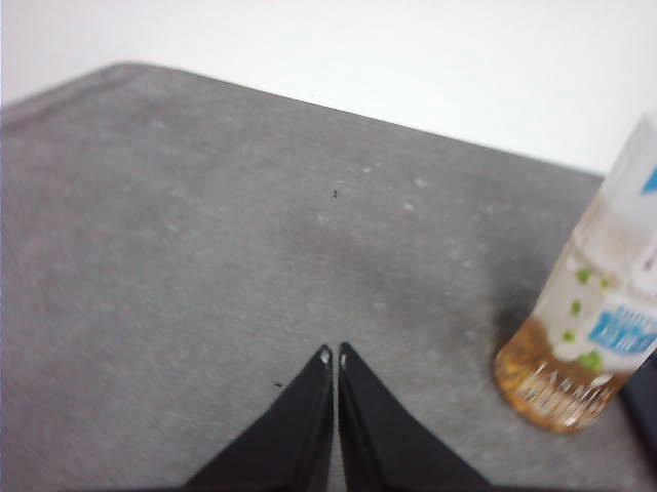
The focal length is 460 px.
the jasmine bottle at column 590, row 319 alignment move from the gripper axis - 12.7 cm right; 4.6 cm down
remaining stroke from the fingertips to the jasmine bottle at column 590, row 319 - 10.3 cm
